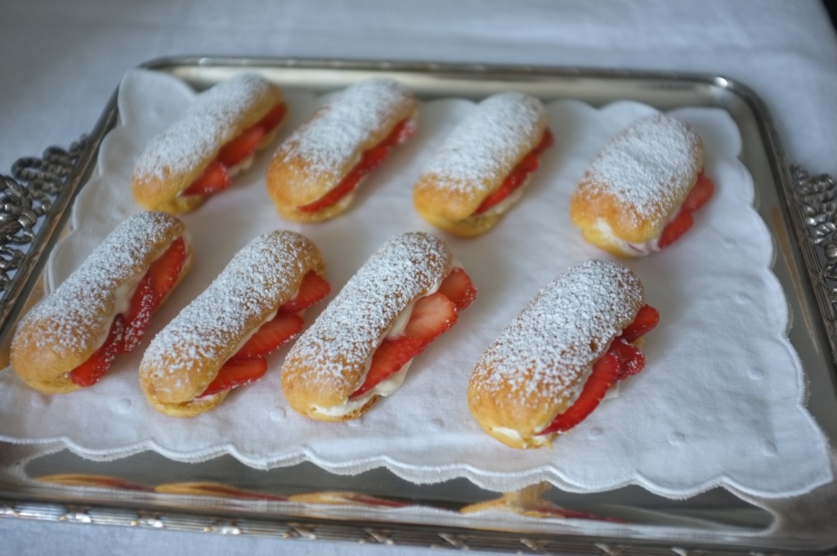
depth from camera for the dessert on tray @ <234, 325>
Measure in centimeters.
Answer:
45.0 cm, roughly.
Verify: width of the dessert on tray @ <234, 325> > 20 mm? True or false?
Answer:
true
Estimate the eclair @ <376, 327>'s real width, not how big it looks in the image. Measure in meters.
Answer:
It's about 0.042 m across.
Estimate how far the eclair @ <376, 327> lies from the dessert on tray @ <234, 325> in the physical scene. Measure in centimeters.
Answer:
About 6.1 cm, straight-line.
